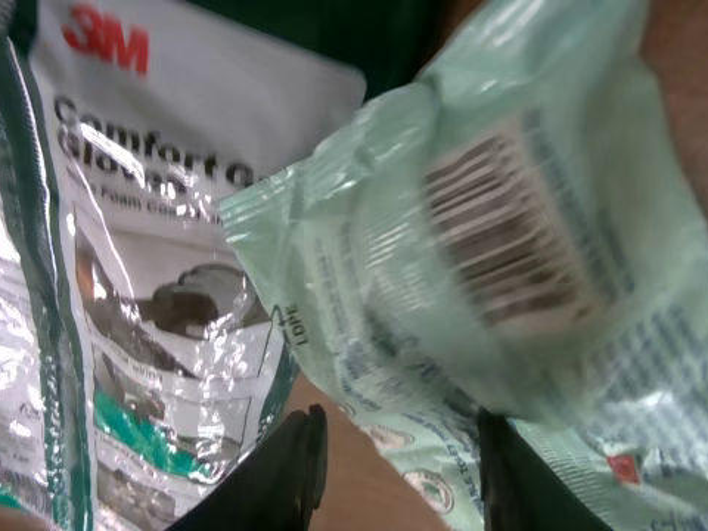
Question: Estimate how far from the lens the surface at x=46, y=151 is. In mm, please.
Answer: 105 mm or so.

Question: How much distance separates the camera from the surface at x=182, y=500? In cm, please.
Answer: The surface at x=182, y=500 sits about 16.5 cm away.

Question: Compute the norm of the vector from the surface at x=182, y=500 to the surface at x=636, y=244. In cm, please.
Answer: My estimate is 16.0 cm.

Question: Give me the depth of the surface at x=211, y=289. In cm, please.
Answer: Approximately 11.6 cm.

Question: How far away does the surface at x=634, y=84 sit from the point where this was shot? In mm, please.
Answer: I'd estimate 71 mm.

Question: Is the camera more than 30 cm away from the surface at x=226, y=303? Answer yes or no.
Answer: No.

